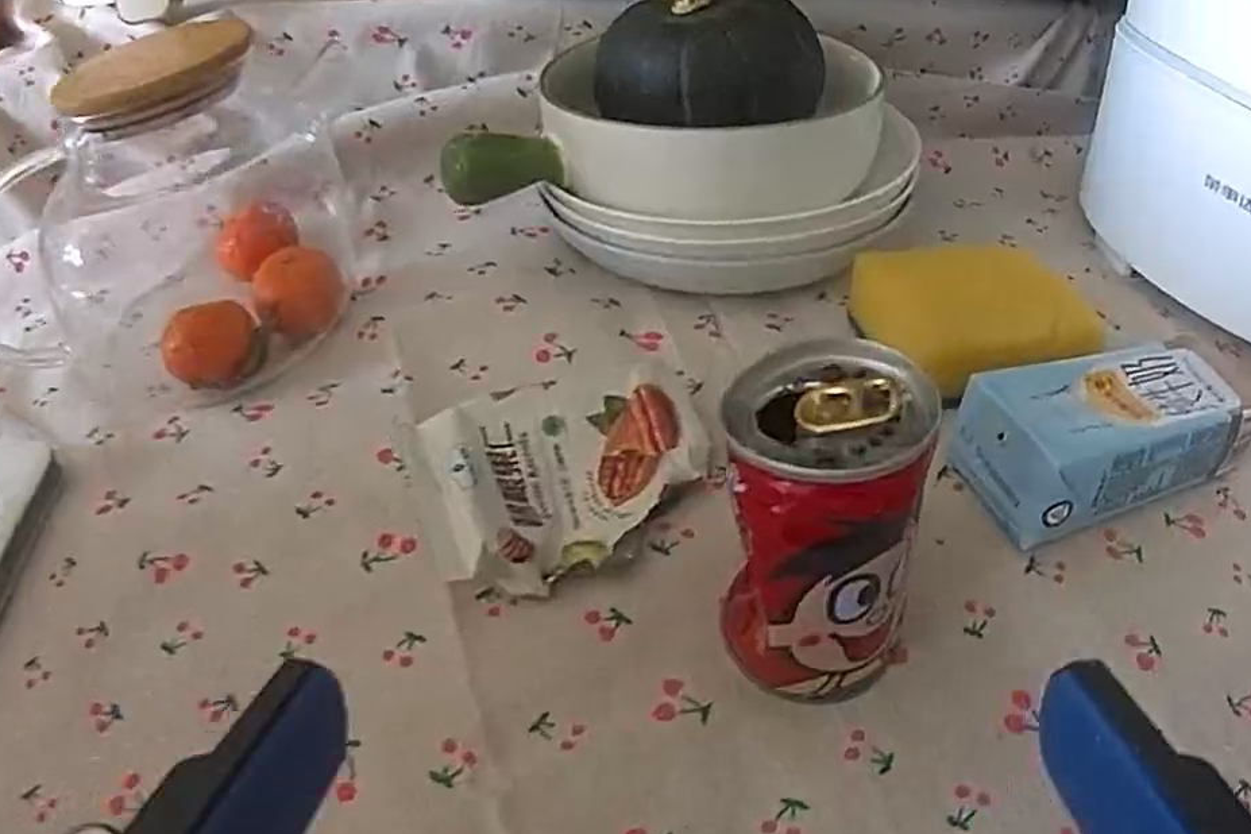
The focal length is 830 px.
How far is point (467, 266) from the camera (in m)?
0.341
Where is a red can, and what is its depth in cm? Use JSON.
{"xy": [831, 521], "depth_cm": 16.4}
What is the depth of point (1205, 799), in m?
0.072
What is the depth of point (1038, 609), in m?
0.229
